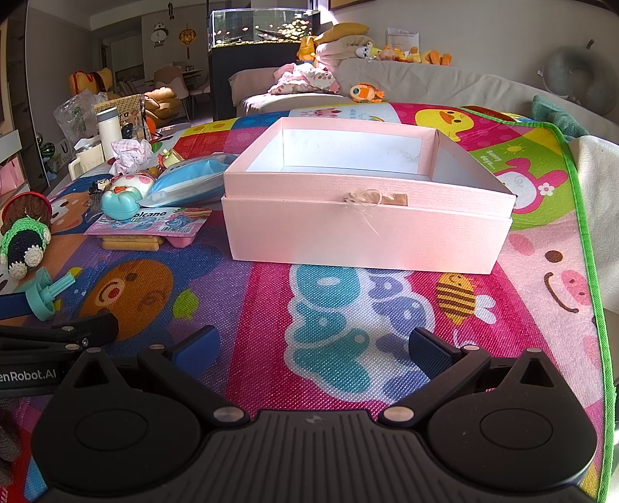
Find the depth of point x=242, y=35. 1.85 m.
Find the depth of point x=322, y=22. 1.93 m.
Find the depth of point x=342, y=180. 0.16 m.
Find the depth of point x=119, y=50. 3.34 m.
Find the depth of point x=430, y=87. 1.06 m.
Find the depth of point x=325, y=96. 1.46 m.
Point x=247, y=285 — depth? 0.19 m.
